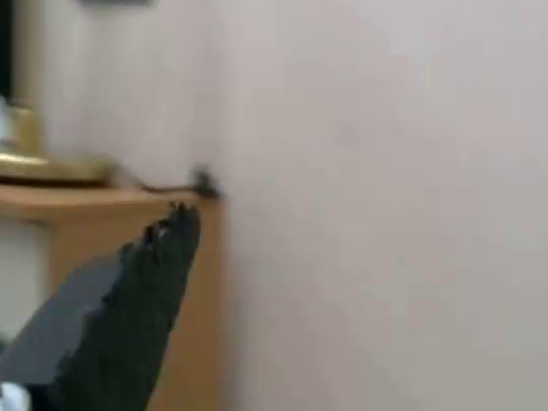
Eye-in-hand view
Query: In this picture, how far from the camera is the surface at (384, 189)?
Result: 80.0 cm.
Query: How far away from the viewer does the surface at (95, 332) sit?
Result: 8.1 cm.
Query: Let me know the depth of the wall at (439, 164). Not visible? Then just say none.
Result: 75.8 cm.
